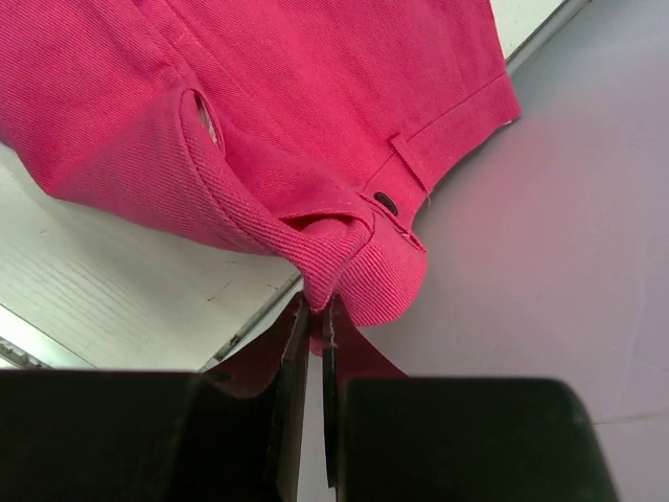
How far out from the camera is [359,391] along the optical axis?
0.131 ft

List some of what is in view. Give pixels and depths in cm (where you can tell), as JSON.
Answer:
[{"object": "dark button", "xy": [385, 202]}, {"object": "bunched trousers", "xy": [261, 94], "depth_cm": 25.6}]

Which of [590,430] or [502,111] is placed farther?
[502,111]

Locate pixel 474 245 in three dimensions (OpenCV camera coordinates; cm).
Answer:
(9.5, -0.8, 27.9)

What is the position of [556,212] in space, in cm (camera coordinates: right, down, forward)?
(13.9, -2.8, 25.5)

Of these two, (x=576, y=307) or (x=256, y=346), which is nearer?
(x=256, y=346)

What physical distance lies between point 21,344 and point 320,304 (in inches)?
8.70

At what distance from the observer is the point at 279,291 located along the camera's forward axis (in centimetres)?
31.0

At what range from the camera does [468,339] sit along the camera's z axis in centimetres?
23.3

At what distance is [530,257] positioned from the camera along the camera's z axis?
0.244 metres

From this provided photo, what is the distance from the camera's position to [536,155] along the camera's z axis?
0.991 feet

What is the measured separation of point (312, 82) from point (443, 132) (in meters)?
0.118

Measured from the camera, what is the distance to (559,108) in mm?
323

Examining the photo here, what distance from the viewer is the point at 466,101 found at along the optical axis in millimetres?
328

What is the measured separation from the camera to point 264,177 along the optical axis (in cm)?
18.3

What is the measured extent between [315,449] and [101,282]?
6.59 inches

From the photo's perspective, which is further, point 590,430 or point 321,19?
point 321,19

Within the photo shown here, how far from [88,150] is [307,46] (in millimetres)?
147
